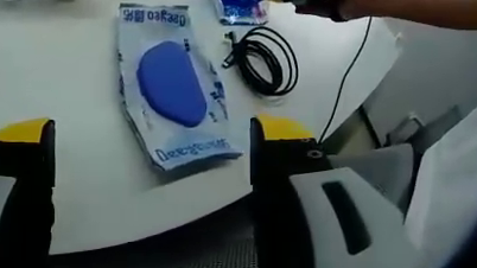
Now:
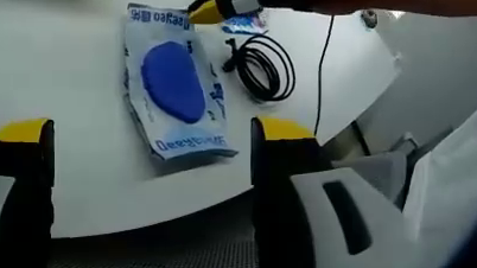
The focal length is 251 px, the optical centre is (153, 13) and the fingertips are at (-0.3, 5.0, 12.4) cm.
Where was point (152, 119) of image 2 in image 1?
[151, 127]
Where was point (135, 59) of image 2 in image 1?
[130, 64]
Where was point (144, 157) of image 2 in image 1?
[144, 167]
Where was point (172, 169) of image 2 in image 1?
[174, 176]
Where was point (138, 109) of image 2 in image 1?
[135, 118]
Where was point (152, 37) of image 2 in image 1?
[147, 38]
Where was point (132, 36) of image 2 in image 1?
[125, 38]
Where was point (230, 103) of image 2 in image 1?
[232, 102]
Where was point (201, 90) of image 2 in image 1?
[201, 91]
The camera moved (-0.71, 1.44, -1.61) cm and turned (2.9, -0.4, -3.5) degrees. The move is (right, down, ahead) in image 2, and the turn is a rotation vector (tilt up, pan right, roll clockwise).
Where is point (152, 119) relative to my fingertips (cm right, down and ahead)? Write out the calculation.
In image 1: (151, 127)
Lens distortion: too large to triangulate
Estimated depth ≈ 23.4 cm
Right of the camera ≈ -0.1 cm
Down from the camera ≈ 10.6 cm
Offset = (right, down, depth) − fingertips = (-0.1, 10.6, 23.4) − (-0.3, 5.0, 12.4) = (0.2, 5.6, 11.0) cm
If I closed now, would that point be between the fingertips? no
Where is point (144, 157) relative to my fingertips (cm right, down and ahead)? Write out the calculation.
In image 1: (144, 167)
Lens distortion: too large to triangulate
Estimated depth ≈ 21.3 cm
Right of the camera ≈ -0.9 cm
Down from the camera ≈ 13.9 cm
Offset = (right, down, depth) − fingertips = (-0.9, 13.9, 21.3) − (-0.3, 5.0, 12.4) = (-0.6, 8.9, 8.9) cm
If I closed now, would that point be between the fingertips? no
